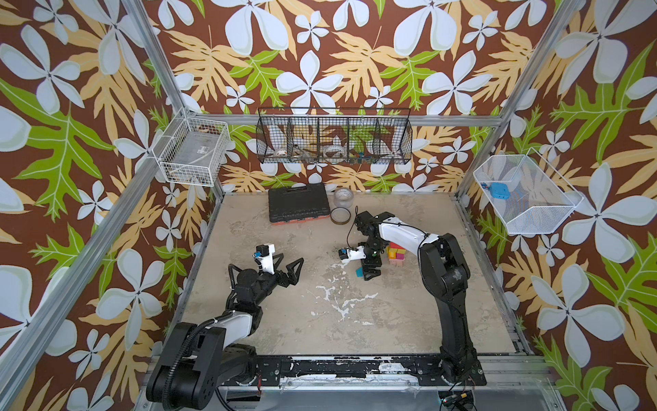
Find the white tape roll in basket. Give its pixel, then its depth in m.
(331, 150), 0.998 m
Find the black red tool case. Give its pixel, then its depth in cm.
(300, 203), 114.6 cm
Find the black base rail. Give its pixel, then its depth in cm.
(430, 370), 75.6 cm
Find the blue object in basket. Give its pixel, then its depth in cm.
(498, 190), 87.1 cm
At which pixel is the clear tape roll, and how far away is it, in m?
(343, 197), 1.213 m
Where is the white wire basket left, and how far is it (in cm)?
(193, 151), 87.6 cm
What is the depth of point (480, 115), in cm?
94.9
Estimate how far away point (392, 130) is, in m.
0.963
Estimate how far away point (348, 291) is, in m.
0.922
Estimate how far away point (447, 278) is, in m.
0.569
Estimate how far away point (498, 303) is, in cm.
90.9
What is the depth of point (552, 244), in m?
0.746
